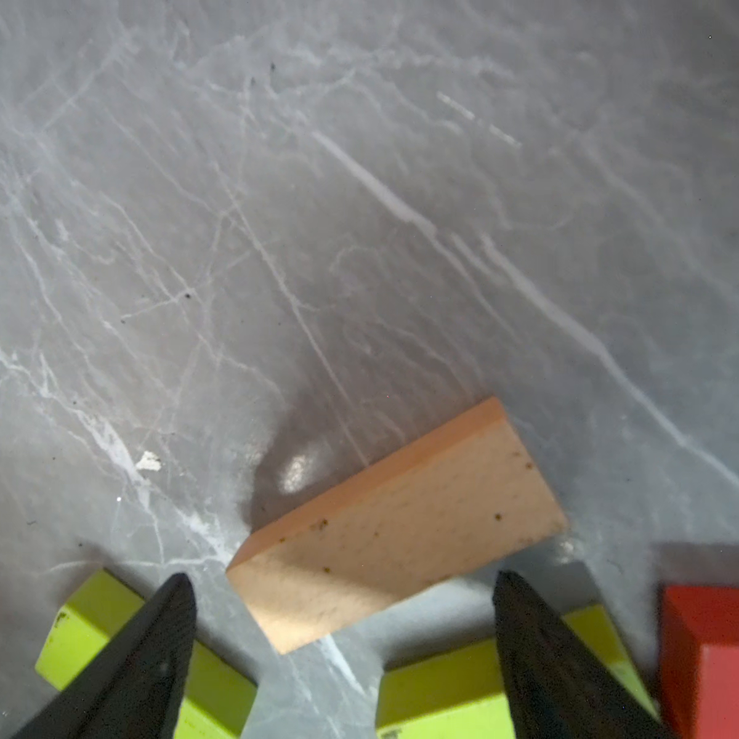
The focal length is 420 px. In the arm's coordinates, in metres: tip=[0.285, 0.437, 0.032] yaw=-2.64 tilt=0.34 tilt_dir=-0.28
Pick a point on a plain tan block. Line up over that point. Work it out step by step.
Plain tan block: at (399, 524)
Going straight down, the gripper lands at: (339, 592)
Offset right in the picture: about 0.013 m
Offset up in the picture: about 0.018 m
Picture right, in the arm's axes = (cos(yaw), sin(yaw)) = (cos(-2.64), sin(-2.64)) = (-0.877, -0.481)
Picture up, in the arm's axes = (-sin(yaw), cos(yaw)) = (0.481, -0.877)
Move = offset right * picture right + offset up * picture up = 0.013 * (-0.877, -0.481) + 0.018 * (0.481, -0.877) = (-0.003, -0.022) m
New position = tip + move = (0.285, 0.437) + (-0.003, -0.022) = (0.282, 0.415) m
Length of the move = sqrt((-0.003)^2 + (-0.022)^2) = 0.022 m
Lined up already (within 0.02 m)? 0.022 >= 0.02, so no
